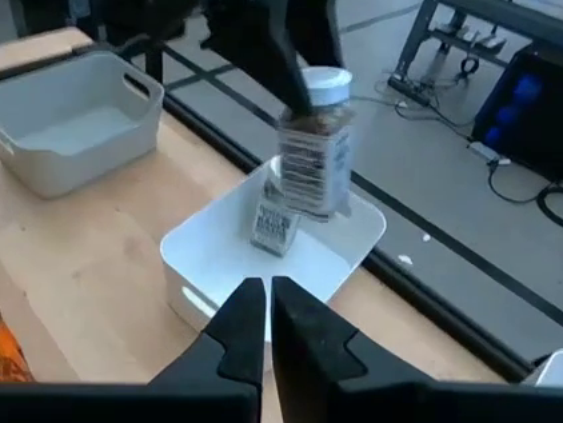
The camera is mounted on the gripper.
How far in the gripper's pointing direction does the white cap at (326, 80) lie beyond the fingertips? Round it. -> 20 cm from the fingertips.
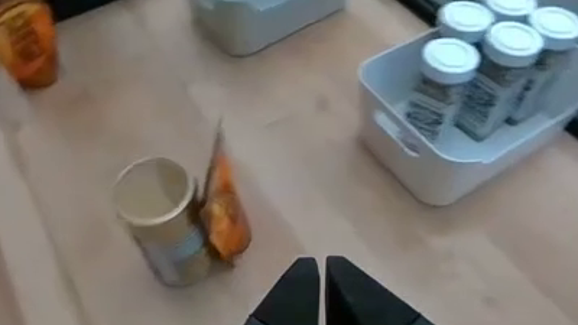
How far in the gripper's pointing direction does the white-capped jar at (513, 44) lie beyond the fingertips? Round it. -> 31 cm from the fingertips.
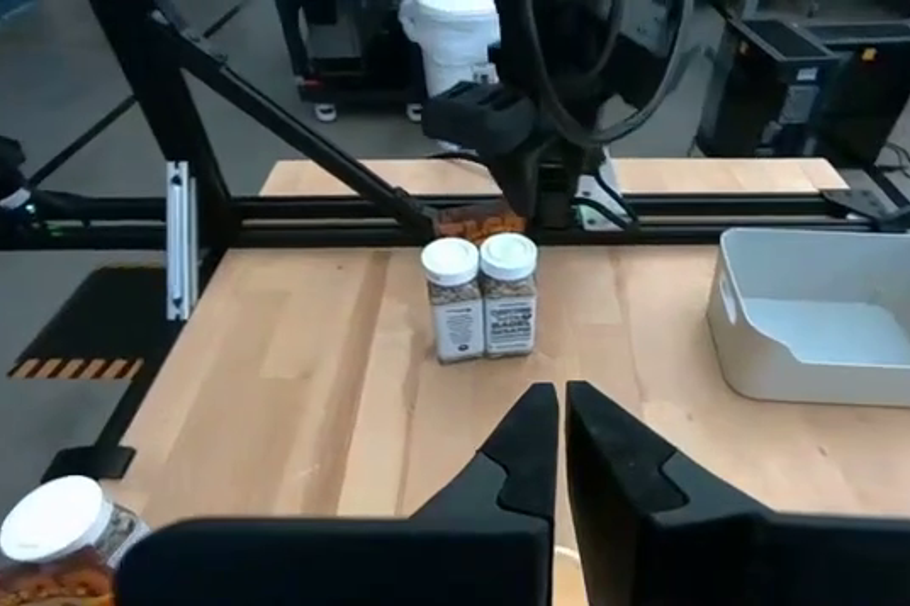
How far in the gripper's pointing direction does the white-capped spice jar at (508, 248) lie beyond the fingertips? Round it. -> 33 cm from the fingertips.
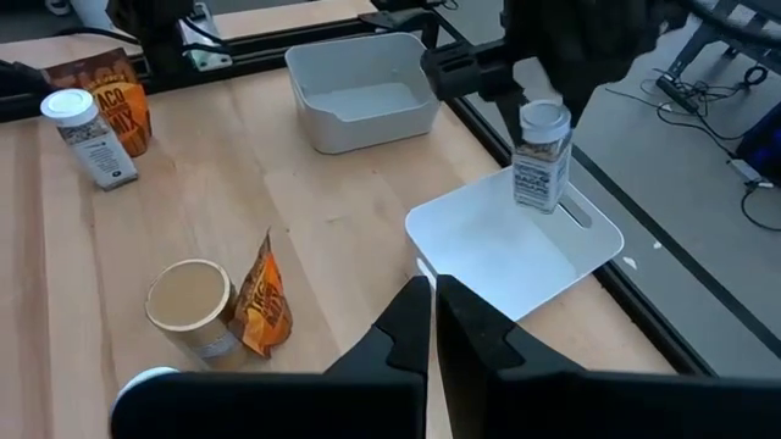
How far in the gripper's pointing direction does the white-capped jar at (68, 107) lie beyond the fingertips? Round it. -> 30 cm from the fingertips.
